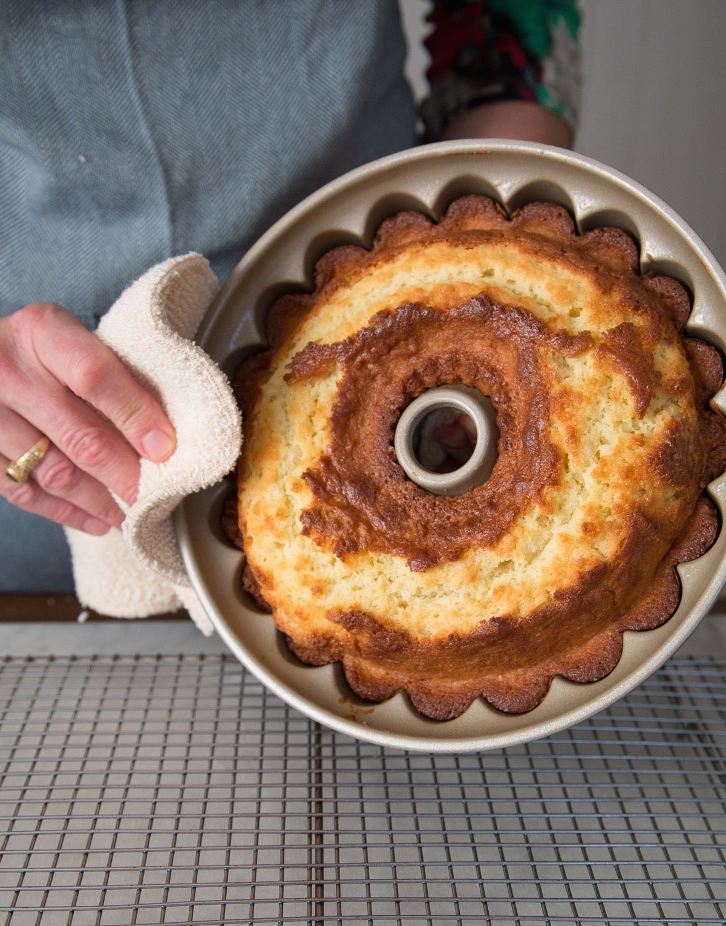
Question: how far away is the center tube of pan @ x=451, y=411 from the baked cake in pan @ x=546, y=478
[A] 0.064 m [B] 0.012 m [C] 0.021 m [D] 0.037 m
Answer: A

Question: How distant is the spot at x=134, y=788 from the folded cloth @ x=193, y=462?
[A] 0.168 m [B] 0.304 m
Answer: A

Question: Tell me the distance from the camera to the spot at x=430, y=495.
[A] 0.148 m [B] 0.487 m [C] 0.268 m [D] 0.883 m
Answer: B

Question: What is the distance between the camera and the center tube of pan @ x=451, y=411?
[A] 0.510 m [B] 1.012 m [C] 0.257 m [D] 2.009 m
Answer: A

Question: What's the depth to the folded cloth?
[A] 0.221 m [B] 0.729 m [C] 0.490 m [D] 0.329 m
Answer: C

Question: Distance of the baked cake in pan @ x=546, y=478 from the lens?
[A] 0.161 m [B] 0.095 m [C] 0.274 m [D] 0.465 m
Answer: D

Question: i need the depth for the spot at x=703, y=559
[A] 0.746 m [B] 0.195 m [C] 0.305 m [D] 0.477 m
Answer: D

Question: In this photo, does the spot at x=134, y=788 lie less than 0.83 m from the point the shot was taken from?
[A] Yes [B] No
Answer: A

